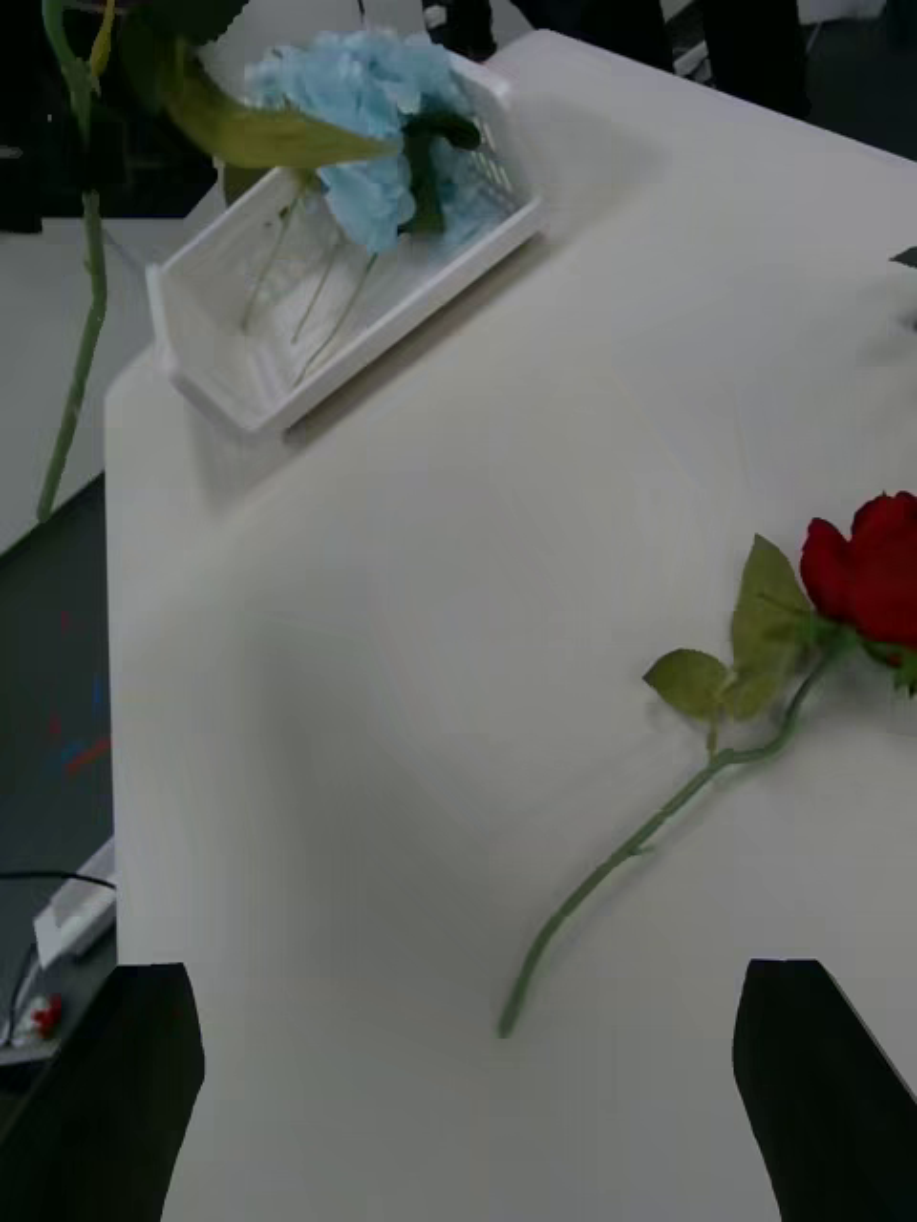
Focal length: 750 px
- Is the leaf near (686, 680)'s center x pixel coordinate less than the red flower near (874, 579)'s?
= yes
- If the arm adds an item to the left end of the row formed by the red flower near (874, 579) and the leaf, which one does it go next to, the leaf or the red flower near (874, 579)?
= the leaf
